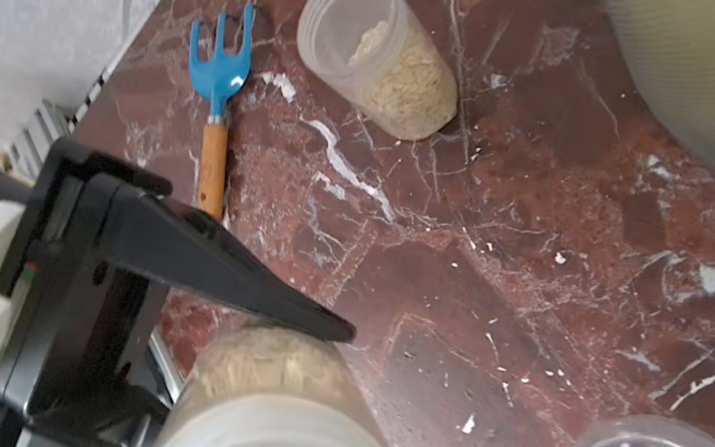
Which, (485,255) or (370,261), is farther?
(370,261)

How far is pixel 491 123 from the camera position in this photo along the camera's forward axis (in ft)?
1.360

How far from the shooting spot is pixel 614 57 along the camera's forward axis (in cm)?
38.8

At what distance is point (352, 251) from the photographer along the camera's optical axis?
442mm

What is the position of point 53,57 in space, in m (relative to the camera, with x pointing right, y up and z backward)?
(-0.384, 0.195, -0.660)

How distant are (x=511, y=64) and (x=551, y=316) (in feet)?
0.532

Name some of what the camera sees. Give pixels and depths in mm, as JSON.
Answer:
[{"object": "blue hand rake", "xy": [220, 63], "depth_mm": 517}]

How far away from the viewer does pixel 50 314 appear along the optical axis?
0.510 ft

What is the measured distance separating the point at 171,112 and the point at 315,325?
1.509ft

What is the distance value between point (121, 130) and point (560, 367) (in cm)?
48.4

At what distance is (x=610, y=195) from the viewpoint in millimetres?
373

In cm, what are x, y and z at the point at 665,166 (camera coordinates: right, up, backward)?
(17.3, 3.1, -36.3)

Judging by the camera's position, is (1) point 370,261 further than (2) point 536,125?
Yes

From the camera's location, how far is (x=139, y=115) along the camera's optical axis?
1.935ft

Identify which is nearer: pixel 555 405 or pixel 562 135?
pixel 555 405

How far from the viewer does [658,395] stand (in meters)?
0.343

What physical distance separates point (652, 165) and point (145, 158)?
0.448 meters

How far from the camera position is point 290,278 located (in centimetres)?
46.3
